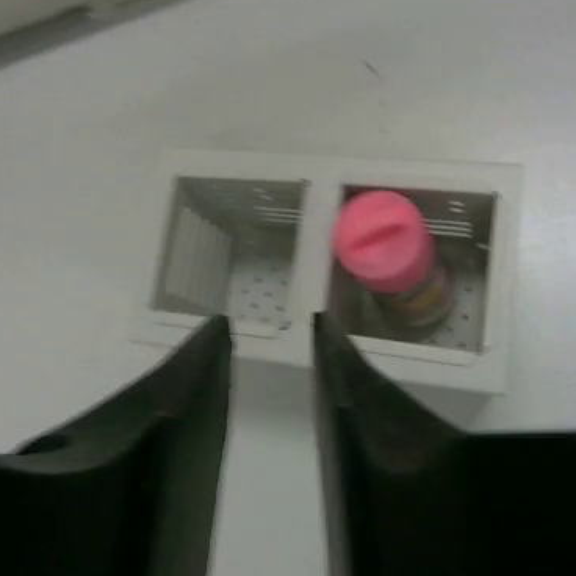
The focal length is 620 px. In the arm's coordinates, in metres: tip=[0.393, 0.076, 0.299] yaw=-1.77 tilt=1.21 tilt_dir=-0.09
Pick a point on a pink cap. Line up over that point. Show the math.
Pink cap: pixel (382, 244)
Spot straight below the gripper: (402, 402)
Gap right in the picture ≈ 0.013 m (as if seen from straight overhead; perspective puts the point's pixel left of the landing spot)
Gap up in the picture ≈ 0.056 m
Picture right, in the arm's axes = (cos(yaw), sin(yaw)) = (cos(-1.77), sin(-1.77)) = (-0.198, -0.980)
Picture up, in the arm's axes = (-sin(yaw), cos(yaw)) = (0.980, -0.198)
Move = gap right · picture right + gap up · picture up = 0.013 · (-0.198, -0.980) + 0.056 · (0.980, -0.198) = (0.052, -0.024) m
New position = tip + move = (0.393, 0.076) + (0.052, -0.024) = (0.445, 0.052) m
Distance to move = √(0.052² + (-0.024)²) = 0.057 m
Lined up to begin with (within 0.02 m)? 0.057 ≥ 0.02, so no
